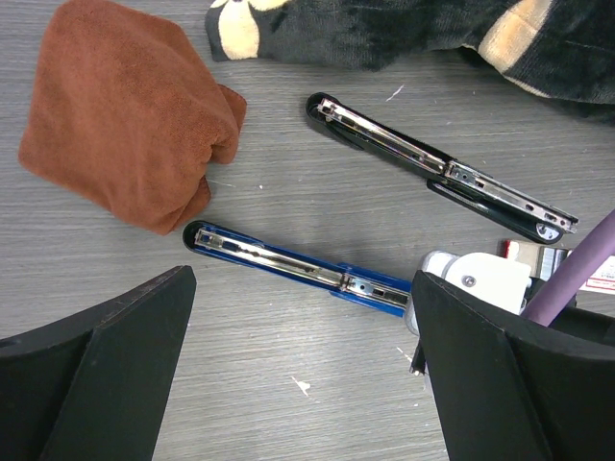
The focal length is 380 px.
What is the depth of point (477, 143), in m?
0.377
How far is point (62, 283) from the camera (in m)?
0.320
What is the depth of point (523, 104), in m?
0.385
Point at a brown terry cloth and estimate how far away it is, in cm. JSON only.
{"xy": [131, 115], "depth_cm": 25.7}
